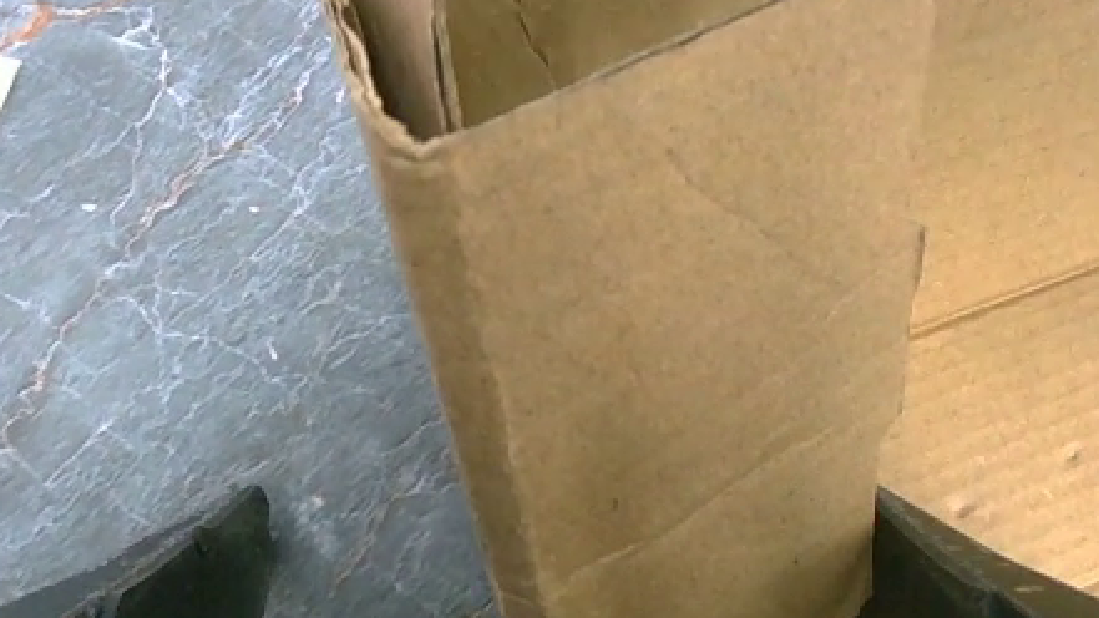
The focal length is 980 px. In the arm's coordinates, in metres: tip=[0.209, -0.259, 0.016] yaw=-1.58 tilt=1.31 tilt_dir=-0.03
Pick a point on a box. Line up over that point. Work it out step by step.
Box: pixel (686, 56)
Spot straight below the gripper: (550, 516)
Error right in the picture ≈ 0.006 m
Error up in the picture ≈ 0.002 m
Picture right, in the arm's axes = (cos(yaw), sin(yaw)) = (cos(-1.58), sin(-1.58)) = (-0.009, -1.000)
Picture up, in the arm's axes = (-sin(yaw), cos(yaw)) = (1.000, -0.009)
Move = error right × picture right + error up × picture up = 0.006 × (-0.009, -1.000) + 0.002 × (1.000, -0.009) = (0.002, -0.006) m
Target = tip + move = (0.209, -0.259) + (0.002, -0.006) = (0.211, -0.265) m
Length of the move = √(0.002² + (-0.006)²) = 0.006 m
Lined up before moving (within 0.02 m)? 0.006 < 0.02, so yes
